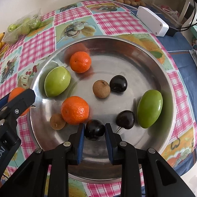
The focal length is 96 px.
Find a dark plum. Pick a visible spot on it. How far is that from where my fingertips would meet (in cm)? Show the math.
Where the fingertips would meet: at (94, 127), depth: about 12.9 cm
Dark plum: at (94, 129), depth: about 10.6 cm
Forward = object depth - fingertip depth = 10.6 - 12.9 = -2.3 cm
Right of the fingertips: about 0.0 cm
Down from the fingertips: about -0.4 cm
Straight-line distance = sqrt(forward^2 + right^2 + down^2) = sqrt((-2.3)^2 + 0.0^2 + (-0.4)^2) = 2.3 cm
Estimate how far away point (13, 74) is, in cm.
19.0
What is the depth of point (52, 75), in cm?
13.2
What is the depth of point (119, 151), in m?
0.07
